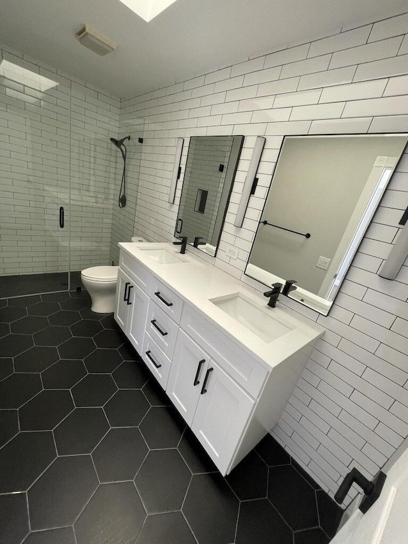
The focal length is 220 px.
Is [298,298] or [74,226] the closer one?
[298,298]

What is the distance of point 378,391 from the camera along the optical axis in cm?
104

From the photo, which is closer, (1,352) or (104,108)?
(1,352)

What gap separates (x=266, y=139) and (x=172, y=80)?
4.45 feet

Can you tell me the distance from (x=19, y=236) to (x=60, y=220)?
0.53 metres

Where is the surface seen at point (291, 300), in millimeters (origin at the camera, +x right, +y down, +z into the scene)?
(538, 173, 1337)

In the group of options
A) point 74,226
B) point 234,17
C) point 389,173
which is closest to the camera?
point 389,173

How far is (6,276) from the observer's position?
2656 mm

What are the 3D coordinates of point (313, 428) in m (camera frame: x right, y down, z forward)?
(0.65, 0.93, 1.29)

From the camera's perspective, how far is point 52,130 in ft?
8.00

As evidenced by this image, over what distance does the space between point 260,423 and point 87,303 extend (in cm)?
220

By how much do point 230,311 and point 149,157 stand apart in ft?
6.83

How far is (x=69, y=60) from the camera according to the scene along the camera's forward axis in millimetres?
2090

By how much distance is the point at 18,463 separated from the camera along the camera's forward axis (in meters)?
1.11

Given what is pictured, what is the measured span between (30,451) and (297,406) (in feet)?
5.05

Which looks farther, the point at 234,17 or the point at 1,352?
the point at 1,352

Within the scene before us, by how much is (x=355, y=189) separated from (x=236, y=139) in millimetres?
897

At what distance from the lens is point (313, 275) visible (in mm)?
1265

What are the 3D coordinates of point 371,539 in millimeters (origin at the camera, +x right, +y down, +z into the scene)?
(270, 431, 348)

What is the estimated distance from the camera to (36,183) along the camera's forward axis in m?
2.54

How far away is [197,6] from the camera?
115 cm

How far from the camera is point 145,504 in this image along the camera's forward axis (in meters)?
1.08

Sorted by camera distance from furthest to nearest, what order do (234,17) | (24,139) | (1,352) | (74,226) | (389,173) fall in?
(74,226) > (24,139) > (1,352) > (234,17) > (389,173)
